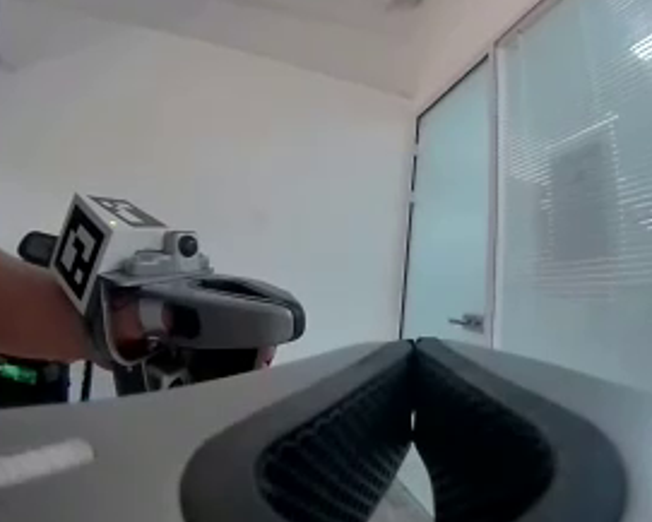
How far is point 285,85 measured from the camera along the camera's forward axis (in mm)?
2101

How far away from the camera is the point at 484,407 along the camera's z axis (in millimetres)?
80

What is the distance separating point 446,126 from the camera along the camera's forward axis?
1814 mm

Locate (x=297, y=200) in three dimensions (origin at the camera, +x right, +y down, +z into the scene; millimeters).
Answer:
(-170, -336, 2097)

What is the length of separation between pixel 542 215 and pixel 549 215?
0.112ft

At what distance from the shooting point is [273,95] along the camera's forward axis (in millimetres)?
2091

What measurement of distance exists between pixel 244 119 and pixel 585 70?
180.7cm

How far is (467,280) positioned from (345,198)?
35.90 inches

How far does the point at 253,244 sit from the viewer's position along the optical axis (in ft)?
6.773

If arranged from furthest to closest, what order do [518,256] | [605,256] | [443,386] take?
[518,256] > [605,256] > [443,386]

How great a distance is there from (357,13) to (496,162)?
1.664 meters

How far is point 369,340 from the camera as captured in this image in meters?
2.129

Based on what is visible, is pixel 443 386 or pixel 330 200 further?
pixel 330 200

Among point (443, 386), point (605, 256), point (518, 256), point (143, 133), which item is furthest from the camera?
point (143, 133)

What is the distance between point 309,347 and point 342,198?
86.0 centimetres

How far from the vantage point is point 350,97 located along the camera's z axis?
215.5 cm

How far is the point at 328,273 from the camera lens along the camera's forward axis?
6.941ft

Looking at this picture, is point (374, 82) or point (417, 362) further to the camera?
point (374, 82)

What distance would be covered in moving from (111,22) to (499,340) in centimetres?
276.8

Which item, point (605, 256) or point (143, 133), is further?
point (143, 133)

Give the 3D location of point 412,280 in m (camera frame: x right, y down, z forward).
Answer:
(0.488, 0.121, 2.088)

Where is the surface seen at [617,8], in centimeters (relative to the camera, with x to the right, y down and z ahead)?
(87.2, -74.4, 69.6)

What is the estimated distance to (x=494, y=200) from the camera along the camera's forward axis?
4.384 feet
